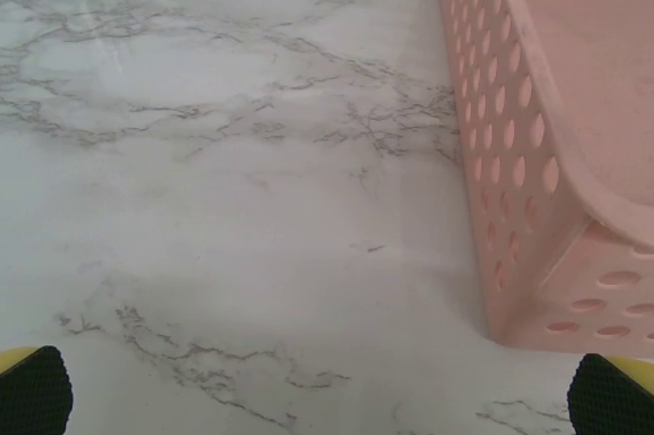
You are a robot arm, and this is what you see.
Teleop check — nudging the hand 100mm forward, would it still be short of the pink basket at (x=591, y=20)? yes
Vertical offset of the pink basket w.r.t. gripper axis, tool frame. Should be 33mm up.
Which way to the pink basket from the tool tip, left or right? Hmm, right.
